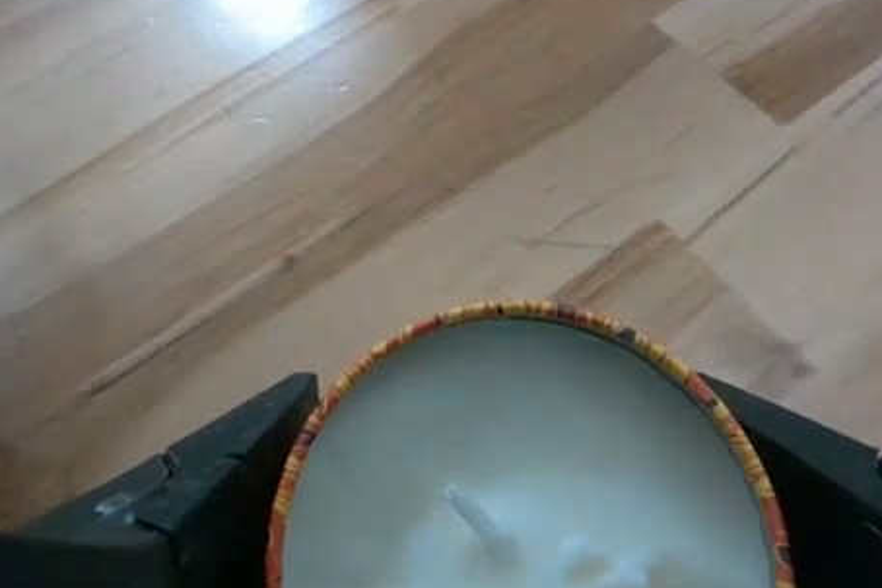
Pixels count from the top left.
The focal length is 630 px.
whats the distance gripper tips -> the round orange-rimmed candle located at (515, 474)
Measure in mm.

29 millimeters

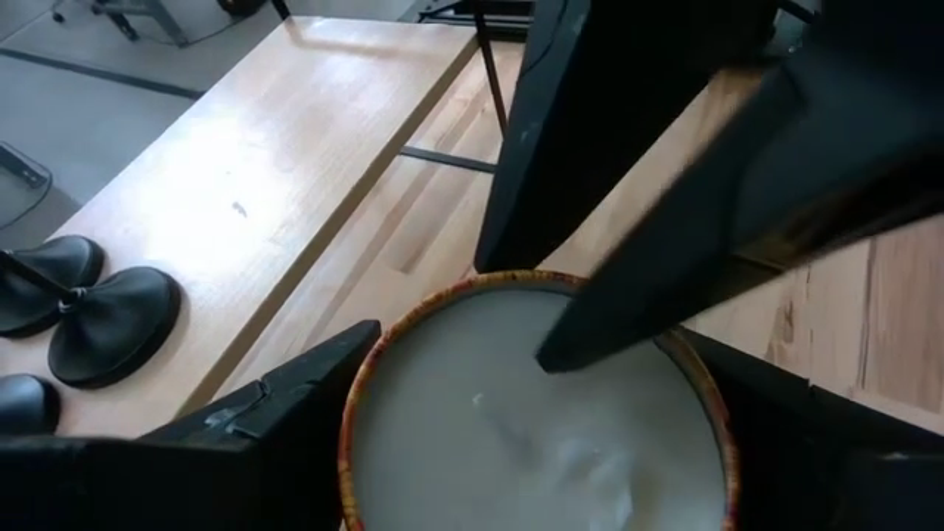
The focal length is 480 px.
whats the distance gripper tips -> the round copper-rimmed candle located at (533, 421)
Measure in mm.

34 millimeters

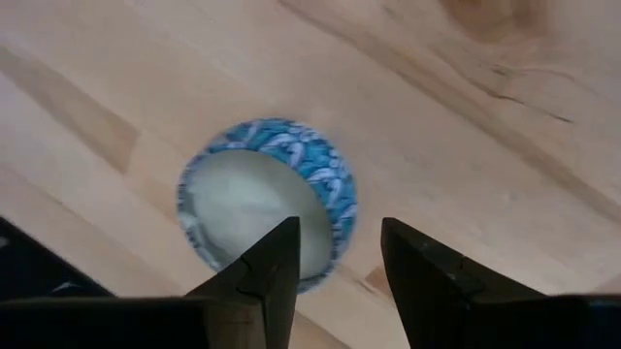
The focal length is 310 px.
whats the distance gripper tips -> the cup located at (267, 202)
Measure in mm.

29 millimeters

